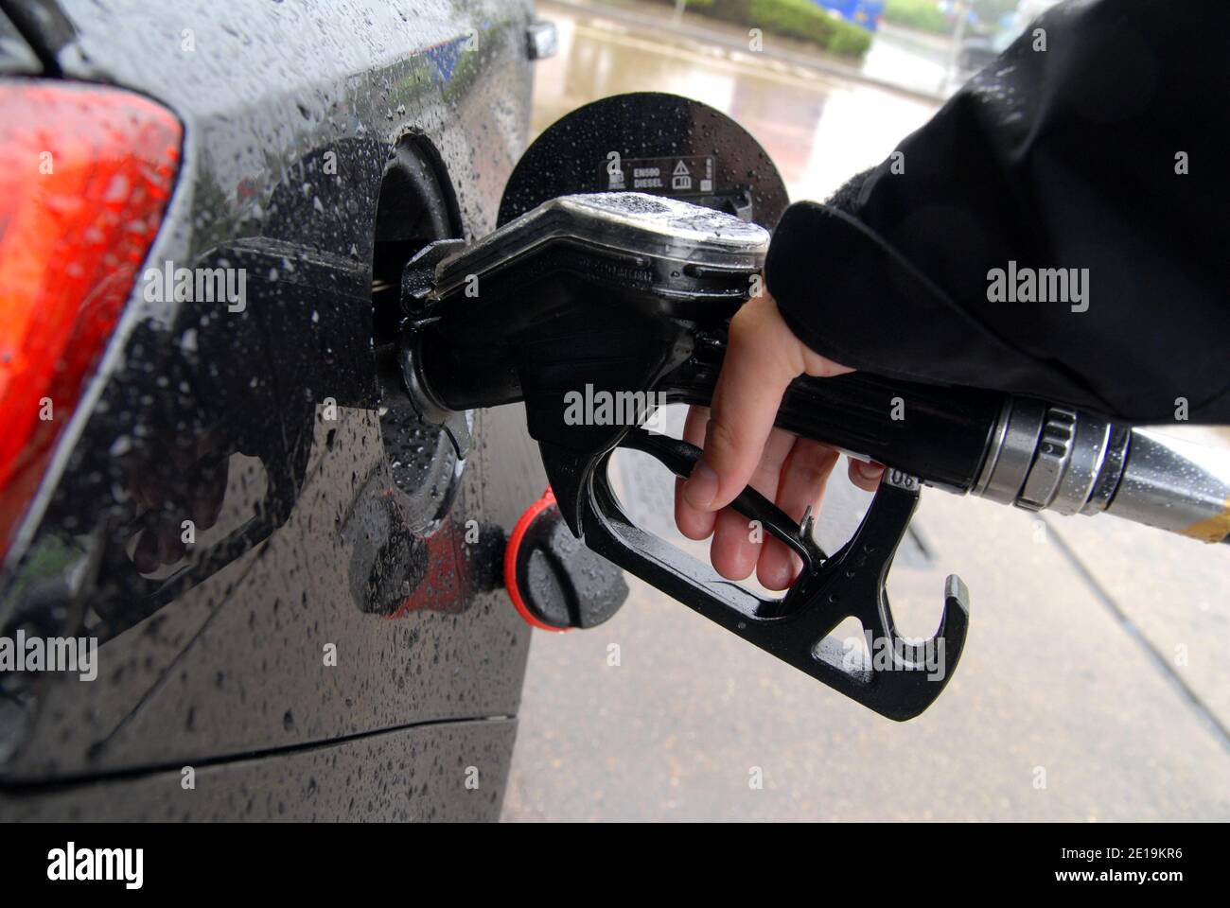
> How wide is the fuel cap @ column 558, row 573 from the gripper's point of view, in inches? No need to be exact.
3
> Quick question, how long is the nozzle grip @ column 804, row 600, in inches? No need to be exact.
7
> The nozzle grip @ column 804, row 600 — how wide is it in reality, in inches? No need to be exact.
4
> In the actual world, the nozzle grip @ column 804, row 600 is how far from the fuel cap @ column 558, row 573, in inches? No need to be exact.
6
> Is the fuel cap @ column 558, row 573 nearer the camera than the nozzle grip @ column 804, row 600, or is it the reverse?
nozzle grip
